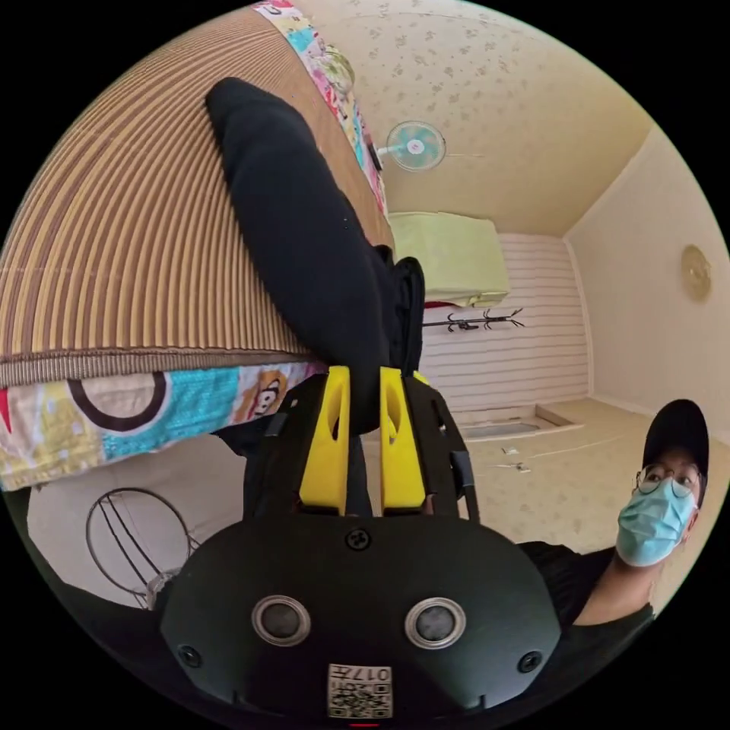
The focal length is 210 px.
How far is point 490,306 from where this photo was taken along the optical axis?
261.2 centimetres

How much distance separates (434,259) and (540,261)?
1828mm

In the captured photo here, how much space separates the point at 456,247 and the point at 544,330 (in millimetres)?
1737

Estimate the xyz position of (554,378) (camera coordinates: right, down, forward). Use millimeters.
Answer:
(2736, 104, 2428)

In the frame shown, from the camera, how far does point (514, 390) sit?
8.625 feet

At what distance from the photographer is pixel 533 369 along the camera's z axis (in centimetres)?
252.8

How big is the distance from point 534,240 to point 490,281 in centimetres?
136.2

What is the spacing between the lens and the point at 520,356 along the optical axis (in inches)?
101.28

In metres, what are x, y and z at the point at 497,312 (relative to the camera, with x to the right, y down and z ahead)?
(1.801, -0.812, 2.599)

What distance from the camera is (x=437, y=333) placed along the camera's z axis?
112.66 inches

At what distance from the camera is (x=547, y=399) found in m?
2.473

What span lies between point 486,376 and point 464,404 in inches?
19.96

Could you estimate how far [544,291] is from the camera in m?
2.383

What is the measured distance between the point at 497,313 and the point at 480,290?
0.529 metres

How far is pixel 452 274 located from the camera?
231.3 centimetres

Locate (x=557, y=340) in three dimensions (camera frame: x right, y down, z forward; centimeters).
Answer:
(276.8, -45.4, 238.8)

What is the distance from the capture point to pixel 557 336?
238.1cm

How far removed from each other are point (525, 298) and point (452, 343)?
1.316 metres
